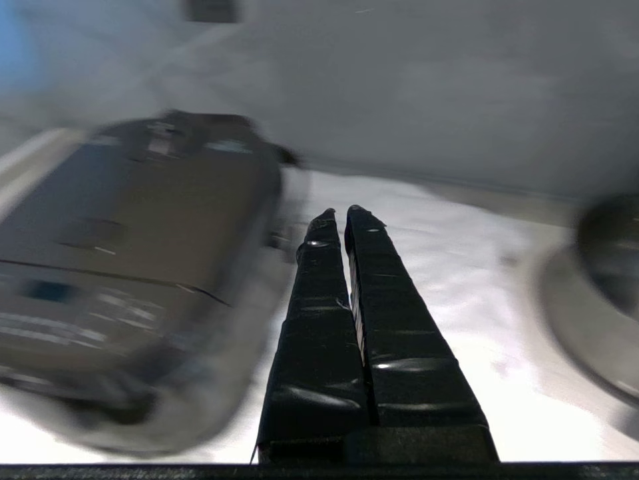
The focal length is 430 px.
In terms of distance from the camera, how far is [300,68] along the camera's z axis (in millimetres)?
644

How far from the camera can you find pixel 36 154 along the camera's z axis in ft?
2.716

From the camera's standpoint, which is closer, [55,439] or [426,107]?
[55,439]

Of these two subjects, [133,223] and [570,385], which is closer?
[133,223]

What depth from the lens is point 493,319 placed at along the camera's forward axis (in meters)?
0.512

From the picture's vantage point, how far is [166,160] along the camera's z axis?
1.411 ft

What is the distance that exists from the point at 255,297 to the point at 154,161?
0.571ft

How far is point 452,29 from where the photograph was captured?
0.544 metres

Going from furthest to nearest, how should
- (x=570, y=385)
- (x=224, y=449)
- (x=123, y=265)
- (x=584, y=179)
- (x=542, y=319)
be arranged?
1. (x=584, y=179)
2. (x=542, y=319)
3. (x=570, y=385)
4. (x=224, y=449)
5. (x=123, y=265)

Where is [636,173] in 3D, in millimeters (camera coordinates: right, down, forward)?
(433, -92, 588)

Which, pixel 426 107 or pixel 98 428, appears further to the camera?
pixel 426 107

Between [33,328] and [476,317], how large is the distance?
1.471 feet

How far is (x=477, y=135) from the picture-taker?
0.625m

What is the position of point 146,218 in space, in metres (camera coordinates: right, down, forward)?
(-0.154, -0.019, 0.373)

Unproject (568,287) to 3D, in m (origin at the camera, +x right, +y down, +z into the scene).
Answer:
(0.268, 0.051, 0.464)

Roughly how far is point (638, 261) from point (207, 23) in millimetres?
674

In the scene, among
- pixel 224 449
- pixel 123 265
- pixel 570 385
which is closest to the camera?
pixel 123 265

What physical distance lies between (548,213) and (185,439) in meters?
0.577

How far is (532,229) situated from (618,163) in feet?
0.456

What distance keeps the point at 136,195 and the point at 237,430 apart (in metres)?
0.250

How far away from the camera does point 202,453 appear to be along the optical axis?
0.405 m

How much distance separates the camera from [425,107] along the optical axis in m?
0.623

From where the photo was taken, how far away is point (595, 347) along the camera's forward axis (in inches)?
17.33
